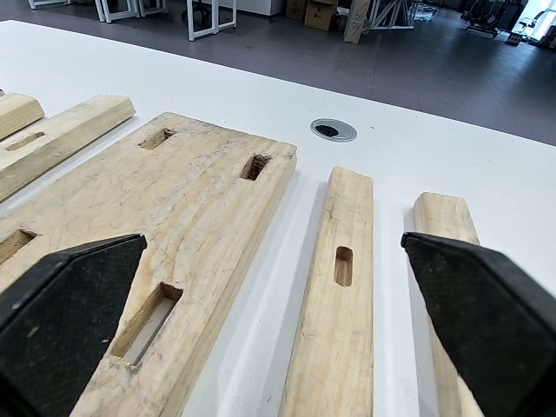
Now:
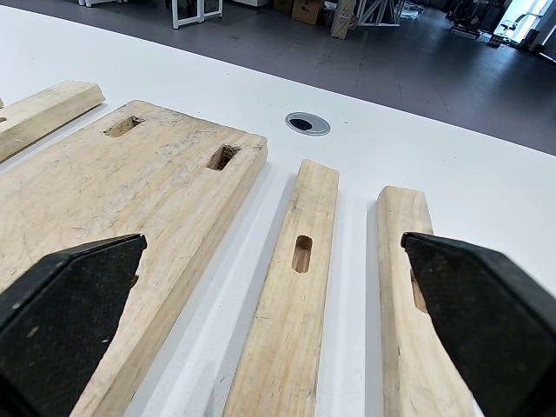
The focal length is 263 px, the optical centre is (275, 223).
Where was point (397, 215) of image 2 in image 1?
[439, 223]
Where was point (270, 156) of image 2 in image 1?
[298, 164]
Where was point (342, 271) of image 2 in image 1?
[383, 283]
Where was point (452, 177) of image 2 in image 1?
[489, 182]
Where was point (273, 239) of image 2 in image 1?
[308, 249]
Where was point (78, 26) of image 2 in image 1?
[101, 41]
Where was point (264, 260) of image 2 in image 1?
[301, 271]
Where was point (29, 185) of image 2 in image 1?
[70, 199]
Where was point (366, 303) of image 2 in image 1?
[411, 318]
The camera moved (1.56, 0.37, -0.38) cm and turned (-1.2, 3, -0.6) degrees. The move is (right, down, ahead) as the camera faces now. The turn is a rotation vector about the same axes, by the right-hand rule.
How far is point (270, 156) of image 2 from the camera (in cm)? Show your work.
In image 1: (298, 164)
Lens distortion: small
With the camera's turn undone = (298, 164) rotated by (1.2, -3, 0.6) degrees = (285, 159)
Parallax in x = 285 - 270 = 15 px
Pixels from centre = 285 - 275 = 10 px
Depth = (focal length * move right - pixels from centre * move ahead) / parallax = (263 * 1.56 - 10 * (-0.38)) / 15 = (410.28 - (-3.8)) / 15 = 414.08 / 15 = 27.6 cm
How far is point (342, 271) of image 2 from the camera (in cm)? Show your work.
In image 1: (383, 283)
Lens distortion: small
With the camera's turn undone = (383, 283) rotated by (1.2, -3, 0.6) degrees = (366, 277)
Parallax in x = 366 - 342 = 24 px
Pixels from centre = 366 - 275 = 91 px
Depth = (focal length * move right - pixels from centre * move ahead) / parallax = (263 * 1.56 - 91 * (-0.38)) / 24 = (410.28 - (-34.58)) / 24 = 444.86 / 24 = 18.5 cm
